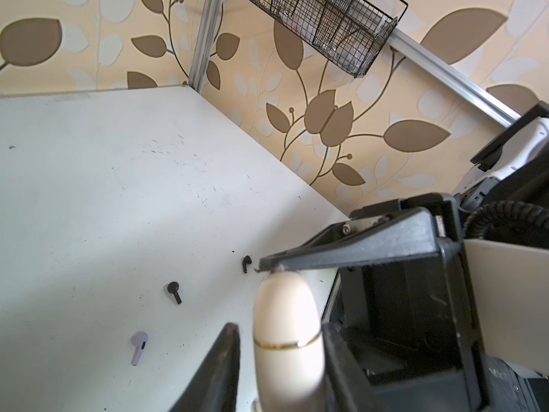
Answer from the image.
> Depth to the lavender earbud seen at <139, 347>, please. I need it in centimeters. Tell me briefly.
28.7 cm or so.
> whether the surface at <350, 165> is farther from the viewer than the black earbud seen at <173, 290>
yep
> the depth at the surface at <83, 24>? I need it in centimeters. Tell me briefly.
The surface at <83, 24> sits about 49.6 cm away.
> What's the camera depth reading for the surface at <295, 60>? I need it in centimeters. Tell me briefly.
67.4 cm.
